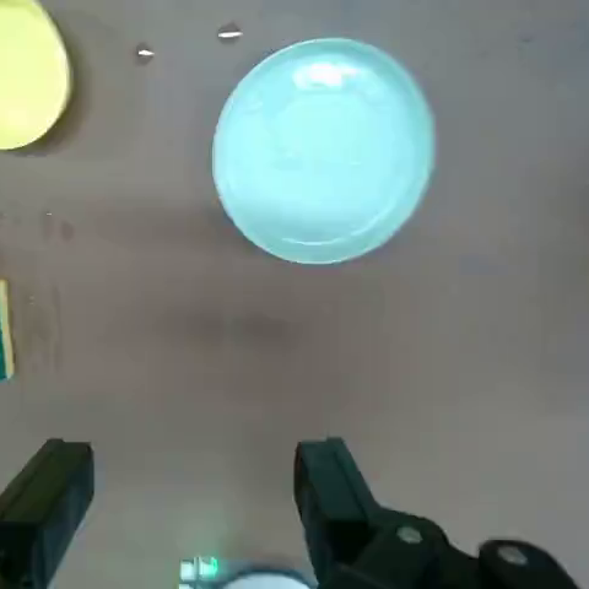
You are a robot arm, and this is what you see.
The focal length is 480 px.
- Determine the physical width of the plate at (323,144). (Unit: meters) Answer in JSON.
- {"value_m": 0.185}
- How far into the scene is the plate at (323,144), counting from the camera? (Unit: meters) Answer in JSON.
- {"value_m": 0.412}
